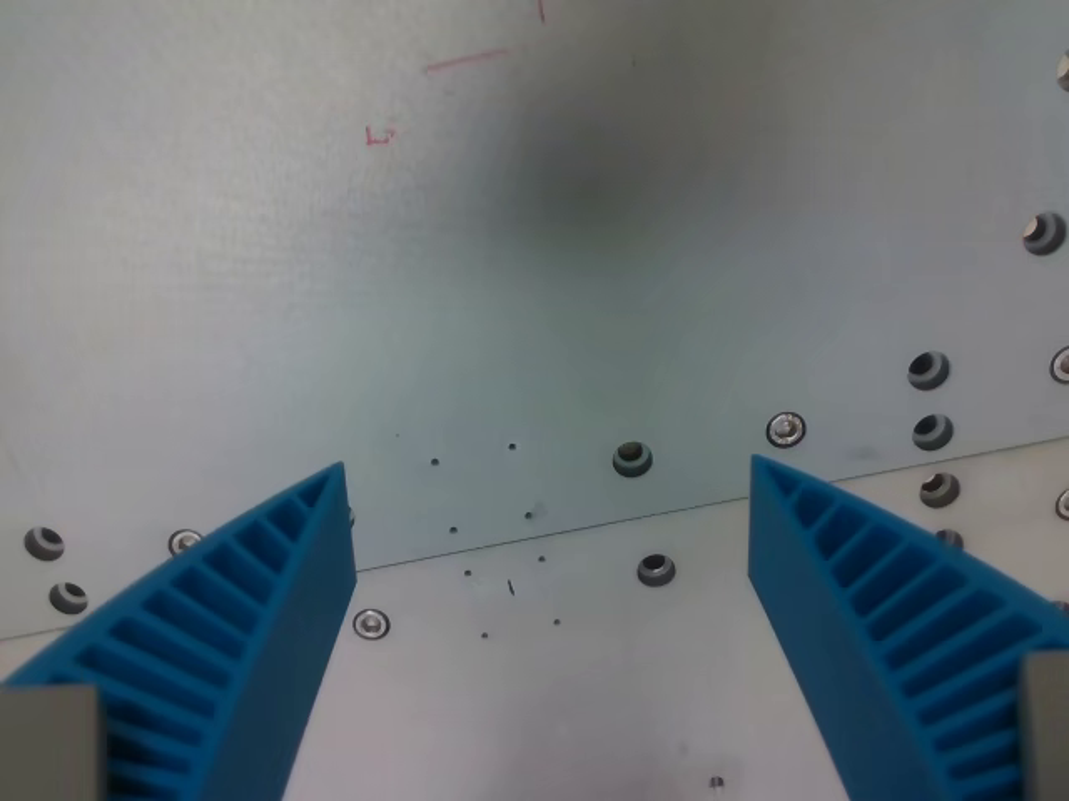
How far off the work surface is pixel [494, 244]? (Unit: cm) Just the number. 0.0
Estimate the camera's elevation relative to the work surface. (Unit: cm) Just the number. 41.7
